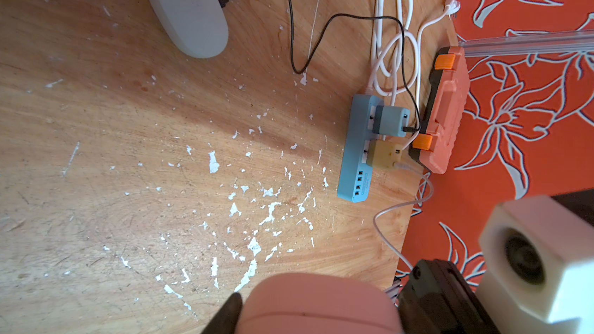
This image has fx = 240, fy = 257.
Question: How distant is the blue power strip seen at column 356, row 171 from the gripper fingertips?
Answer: The gap is 11 inches.

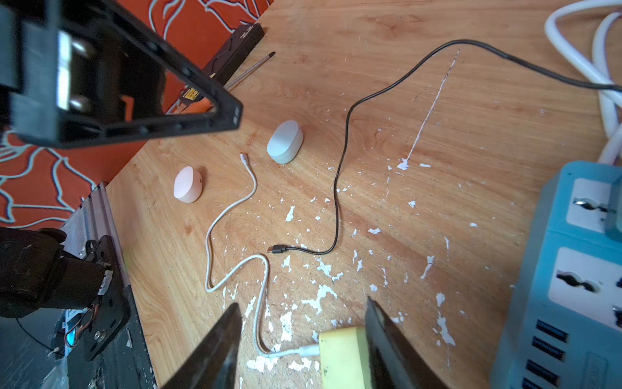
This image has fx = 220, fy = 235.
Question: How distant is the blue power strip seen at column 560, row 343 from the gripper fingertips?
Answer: The gap is 6 inches.

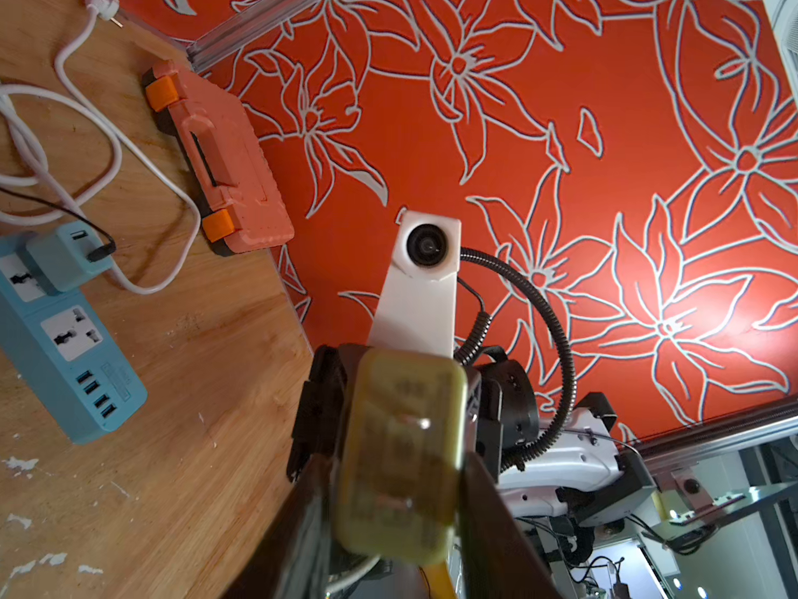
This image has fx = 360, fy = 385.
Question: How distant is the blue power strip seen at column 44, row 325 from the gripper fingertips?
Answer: The gap is 12 inches.

